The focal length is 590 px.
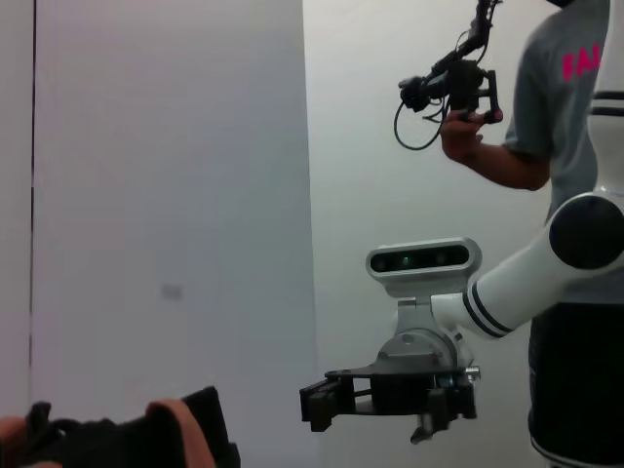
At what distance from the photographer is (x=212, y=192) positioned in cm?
88.4

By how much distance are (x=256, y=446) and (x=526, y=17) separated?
5.840ft

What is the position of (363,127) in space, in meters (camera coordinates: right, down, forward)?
(0.231, -0.439, 2.376)

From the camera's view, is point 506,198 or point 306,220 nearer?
point 306,220

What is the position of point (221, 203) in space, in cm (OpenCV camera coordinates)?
(-12.4, -5.0, 88.2)

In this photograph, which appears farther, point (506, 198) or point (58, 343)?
point (506, 198)

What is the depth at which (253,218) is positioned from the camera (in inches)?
34.72

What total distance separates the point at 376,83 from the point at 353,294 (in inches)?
40.70

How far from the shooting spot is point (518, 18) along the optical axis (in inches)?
80.56

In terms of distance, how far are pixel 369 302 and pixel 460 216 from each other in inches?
17.47

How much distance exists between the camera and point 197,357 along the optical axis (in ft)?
2.843

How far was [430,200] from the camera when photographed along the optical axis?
212.2 centimetres

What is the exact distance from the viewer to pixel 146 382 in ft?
2.825

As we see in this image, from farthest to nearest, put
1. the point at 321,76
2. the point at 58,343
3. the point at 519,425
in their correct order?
the point at 321,76, the point at 519,425, the point at 58,343

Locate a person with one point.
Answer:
[557,147]

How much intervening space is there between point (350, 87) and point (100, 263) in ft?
6.373

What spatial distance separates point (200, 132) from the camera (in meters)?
0.893

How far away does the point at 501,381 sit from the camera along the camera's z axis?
2006 mm
